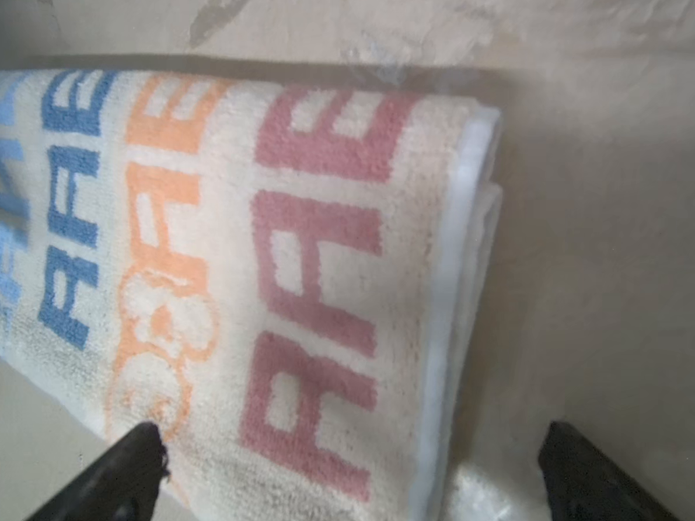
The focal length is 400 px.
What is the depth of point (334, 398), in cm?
11.1
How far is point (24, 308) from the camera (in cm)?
19.3
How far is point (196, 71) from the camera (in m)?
0.160
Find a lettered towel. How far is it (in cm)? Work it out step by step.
Position in the image: (253, 276)
Endpoints: (197, 517), (232, 80)
Size in the image = sqrt((232 - 197)**2 + (517 - 80)**2) = 438 px
Actual size ~ 13.6 cm
Distance = focal length * actual size / size in the image = 400 * 13.6 / 438 = 12.4 cm
